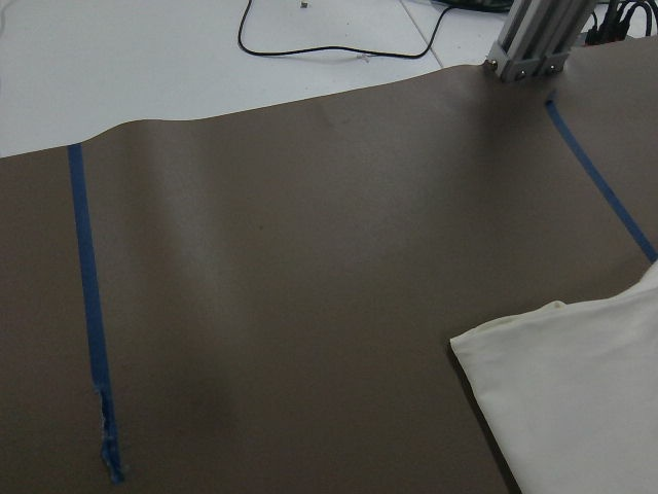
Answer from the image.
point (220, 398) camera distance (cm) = 29.1
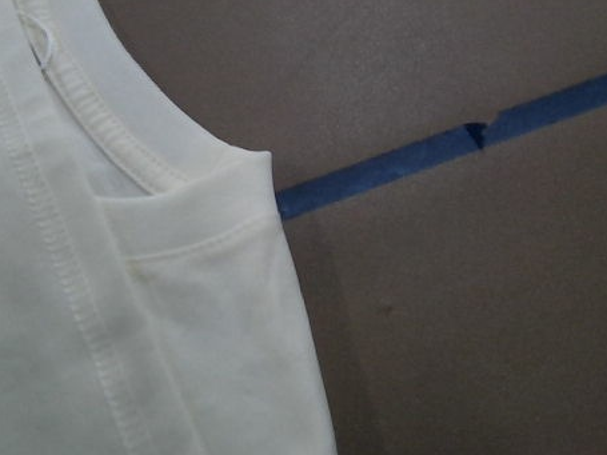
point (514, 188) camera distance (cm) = 19.1
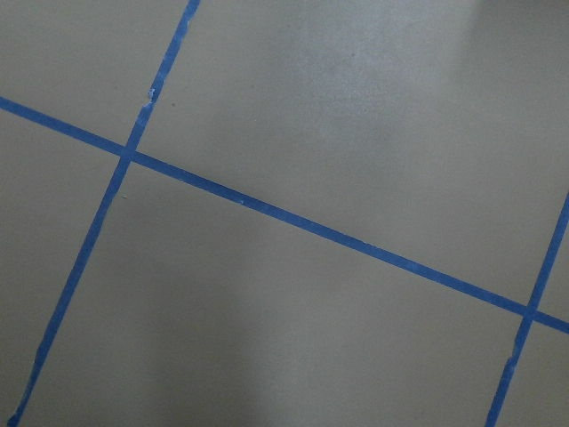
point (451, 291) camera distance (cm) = 38.2
